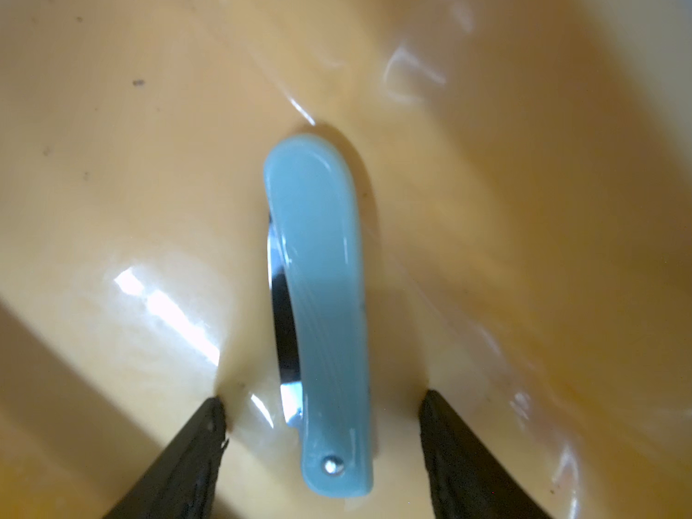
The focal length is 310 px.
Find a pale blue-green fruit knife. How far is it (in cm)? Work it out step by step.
Pixel: (313, 244)
Edge pixels: (274, 319), (365, 313)
Size in pixels = √((365 − 274)² + (319 − 313)²) = 91 px
True size ≈ 2.5 cm
Depth = focal length × true size / size in pixels = 310 × 2.5 / 91 = 8.5 cm
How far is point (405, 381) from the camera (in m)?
0.097
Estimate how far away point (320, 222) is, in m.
0.077
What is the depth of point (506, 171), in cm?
8.5
